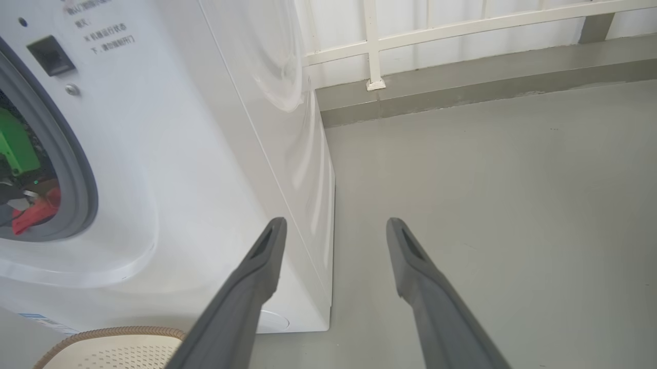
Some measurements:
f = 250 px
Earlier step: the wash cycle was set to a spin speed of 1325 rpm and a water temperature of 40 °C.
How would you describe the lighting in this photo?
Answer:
Bright and slightly hazy
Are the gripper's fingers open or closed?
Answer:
The gripper is open.
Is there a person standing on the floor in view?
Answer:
No, there is no person in view.
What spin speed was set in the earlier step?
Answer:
The spin speed was set to 1325 rpm.
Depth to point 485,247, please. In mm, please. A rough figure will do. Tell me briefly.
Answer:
Roughly 466 millimetres.
